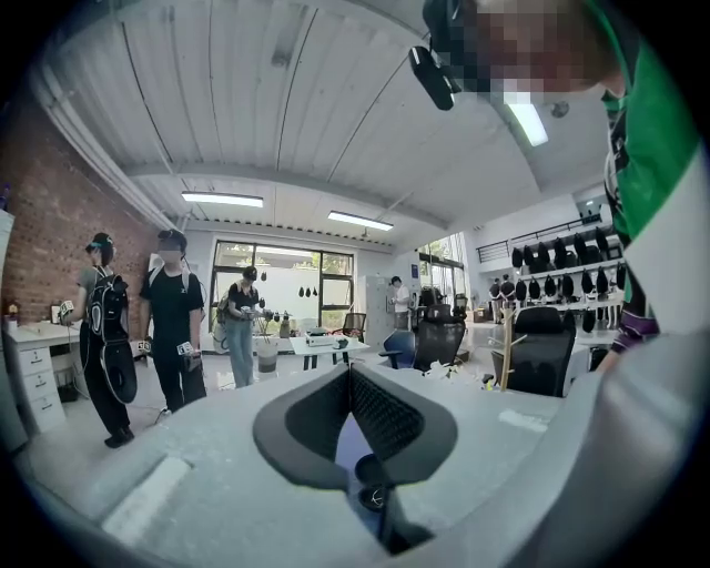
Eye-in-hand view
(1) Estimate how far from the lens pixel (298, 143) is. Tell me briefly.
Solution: It's about 1.54 m away.
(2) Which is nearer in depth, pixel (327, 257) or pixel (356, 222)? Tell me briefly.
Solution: Pixel (356, 222), by the look of it.
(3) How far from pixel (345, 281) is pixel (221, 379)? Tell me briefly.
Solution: approx 3.62 m
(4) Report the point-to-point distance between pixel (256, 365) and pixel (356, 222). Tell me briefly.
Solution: My estimate is 3.18 m.
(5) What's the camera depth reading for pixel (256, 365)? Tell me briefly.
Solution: Looks like 2.71 m.
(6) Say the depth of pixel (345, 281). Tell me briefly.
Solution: 4.69 m from the camera.
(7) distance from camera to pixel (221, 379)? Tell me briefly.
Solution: Pixel (221, 379) sits about 1.97 m away.
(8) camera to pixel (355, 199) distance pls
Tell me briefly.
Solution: I'd estimate 2.39 m.
